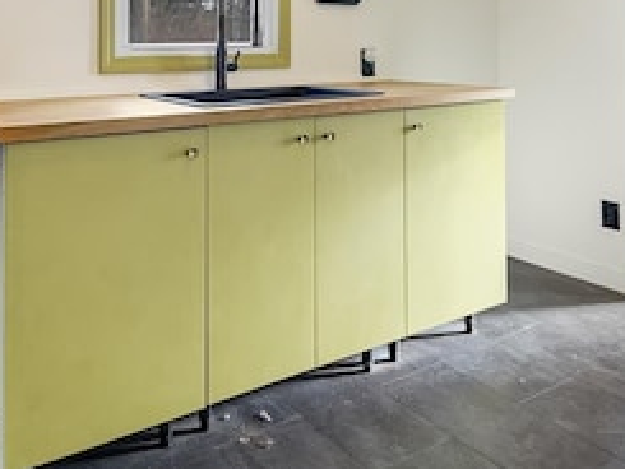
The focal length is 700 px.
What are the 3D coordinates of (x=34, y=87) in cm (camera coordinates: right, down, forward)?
(-88, -46, 208)

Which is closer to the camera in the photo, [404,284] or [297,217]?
[297,217]

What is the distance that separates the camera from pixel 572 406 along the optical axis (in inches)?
92.9

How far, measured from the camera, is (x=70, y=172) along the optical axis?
1.60m

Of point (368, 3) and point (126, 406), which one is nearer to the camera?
point (126, 406)

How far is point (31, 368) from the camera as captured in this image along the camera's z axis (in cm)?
165

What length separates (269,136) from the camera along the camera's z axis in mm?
1962

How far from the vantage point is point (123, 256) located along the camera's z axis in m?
1.73

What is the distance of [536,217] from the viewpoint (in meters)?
3.61

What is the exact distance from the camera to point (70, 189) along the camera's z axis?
5.28ft

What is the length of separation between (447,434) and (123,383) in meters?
0.94

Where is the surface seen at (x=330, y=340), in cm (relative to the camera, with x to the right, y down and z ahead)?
(4, 31, 228)

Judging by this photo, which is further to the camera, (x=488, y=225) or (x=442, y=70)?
(x=442, y=70)

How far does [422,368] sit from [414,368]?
0.08 ft

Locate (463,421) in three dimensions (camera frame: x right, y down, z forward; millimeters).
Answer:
(419, 521, 2243)

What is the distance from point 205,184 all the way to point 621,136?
2.13 m

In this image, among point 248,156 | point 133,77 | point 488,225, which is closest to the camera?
point 248,156

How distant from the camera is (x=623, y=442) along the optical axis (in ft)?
7.15

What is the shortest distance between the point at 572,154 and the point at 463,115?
1.11 m

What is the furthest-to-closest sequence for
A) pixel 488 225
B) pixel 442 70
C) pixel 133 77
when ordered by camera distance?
pixel 442 70 → pixel 488 225 → pixel 133 77

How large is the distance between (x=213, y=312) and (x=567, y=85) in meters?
2.20

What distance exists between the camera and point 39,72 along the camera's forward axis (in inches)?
82.0

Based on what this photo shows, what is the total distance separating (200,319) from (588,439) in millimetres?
1131
